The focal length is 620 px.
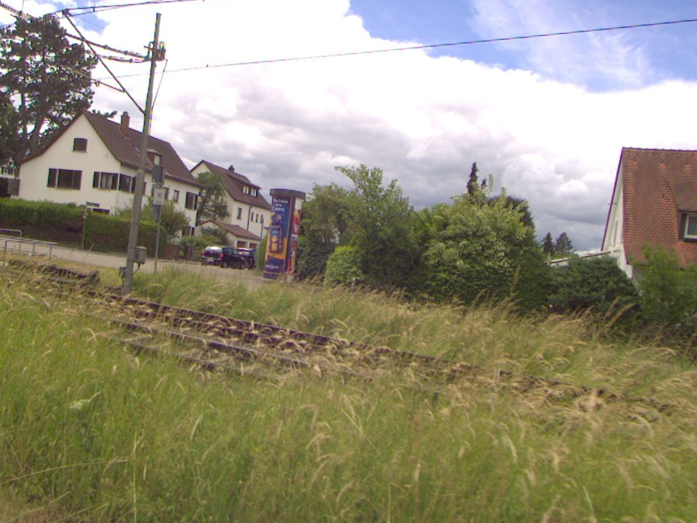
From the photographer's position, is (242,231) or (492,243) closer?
(492,243)

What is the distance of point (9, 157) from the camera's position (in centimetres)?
6766

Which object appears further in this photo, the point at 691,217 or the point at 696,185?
the point at 696,185

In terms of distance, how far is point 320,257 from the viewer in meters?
29.6

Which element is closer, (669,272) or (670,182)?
(669,272)

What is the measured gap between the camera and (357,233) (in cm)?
2748

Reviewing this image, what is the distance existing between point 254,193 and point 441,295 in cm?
5271

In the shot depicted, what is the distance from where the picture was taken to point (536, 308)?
20.1 metres

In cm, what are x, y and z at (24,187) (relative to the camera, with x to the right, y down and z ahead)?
(-2638, -579, 4824)

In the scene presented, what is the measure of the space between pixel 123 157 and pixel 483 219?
34533 millimetres

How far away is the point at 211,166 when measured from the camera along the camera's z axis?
6598 cm

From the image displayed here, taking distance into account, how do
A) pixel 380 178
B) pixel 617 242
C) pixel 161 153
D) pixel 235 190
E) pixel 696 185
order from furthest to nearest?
pixel 235 190 > pixel 161 153 > pixel 617 242 > pixel 696 185 > pixel 380 178

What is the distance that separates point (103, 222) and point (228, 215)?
24897mm

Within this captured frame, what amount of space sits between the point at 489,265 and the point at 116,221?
2633 centimetres

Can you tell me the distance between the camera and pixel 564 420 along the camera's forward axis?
856 cm

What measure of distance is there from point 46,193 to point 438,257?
124 ft

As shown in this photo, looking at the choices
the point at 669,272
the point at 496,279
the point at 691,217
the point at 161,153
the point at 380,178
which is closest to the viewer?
the point at 669,272

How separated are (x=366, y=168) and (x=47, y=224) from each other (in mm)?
25800

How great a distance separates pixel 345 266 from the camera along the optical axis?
2368 centimetres

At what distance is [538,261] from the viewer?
68.2 feet

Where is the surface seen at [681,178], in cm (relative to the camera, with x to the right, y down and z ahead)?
(1481, -356, 2920)

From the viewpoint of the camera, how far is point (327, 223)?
30.5 m

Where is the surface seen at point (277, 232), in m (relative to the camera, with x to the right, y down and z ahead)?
(-3.18, -1.23, 27.09)
